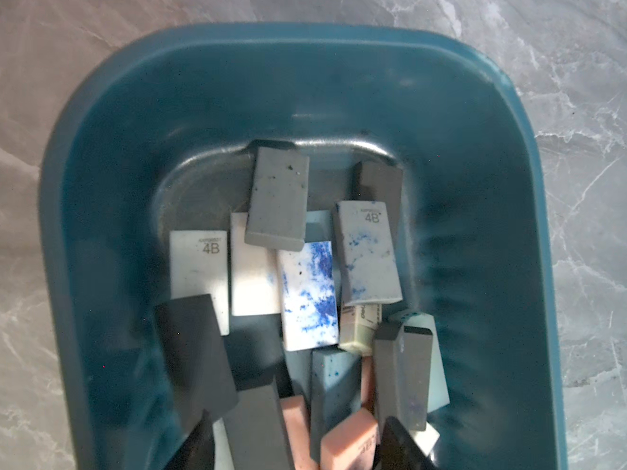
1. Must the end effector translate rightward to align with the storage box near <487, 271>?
Yes.
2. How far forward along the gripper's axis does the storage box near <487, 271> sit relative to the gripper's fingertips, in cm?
Close to 6.2 centimeters.
